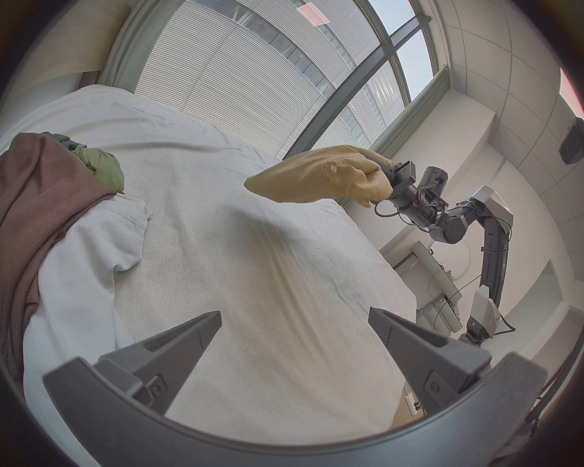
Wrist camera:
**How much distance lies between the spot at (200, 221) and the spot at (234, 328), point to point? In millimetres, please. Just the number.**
184

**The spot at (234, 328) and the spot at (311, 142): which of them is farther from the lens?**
spot at (311, 142)

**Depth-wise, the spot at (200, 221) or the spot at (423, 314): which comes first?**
spot at (200, 221)

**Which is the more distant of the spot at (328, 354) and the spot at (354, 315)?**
spot at (354, 315)

